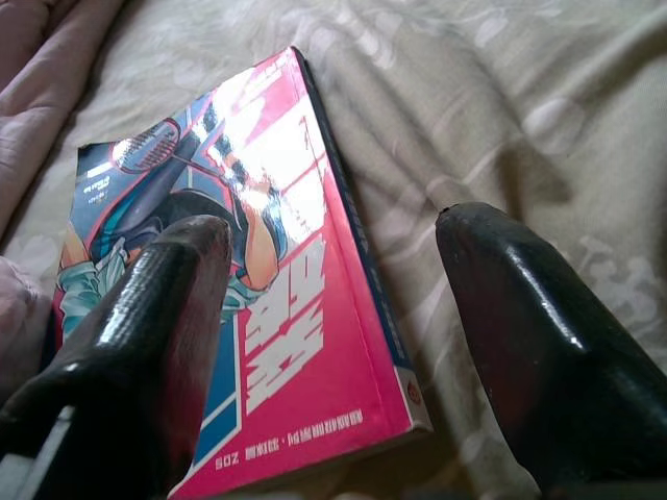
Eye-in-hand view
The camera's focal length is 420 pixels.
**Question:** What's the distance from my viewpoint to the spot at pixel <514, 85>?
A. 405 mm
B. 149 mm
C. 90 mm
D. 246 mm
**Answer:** B

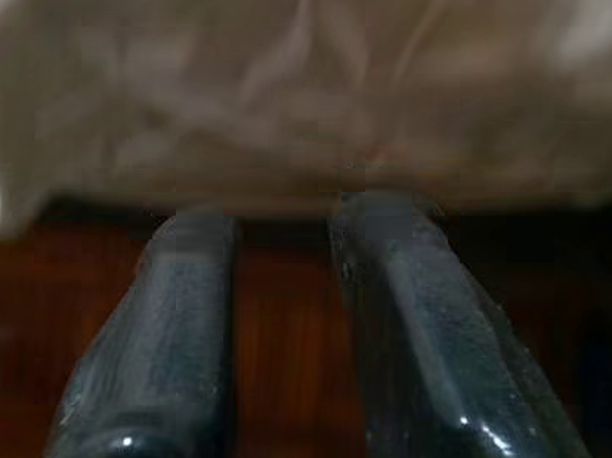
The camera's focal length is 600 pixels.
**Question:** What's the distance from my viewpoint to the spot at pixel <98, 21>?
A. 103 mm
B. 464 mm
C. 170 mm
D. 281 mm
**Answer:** C

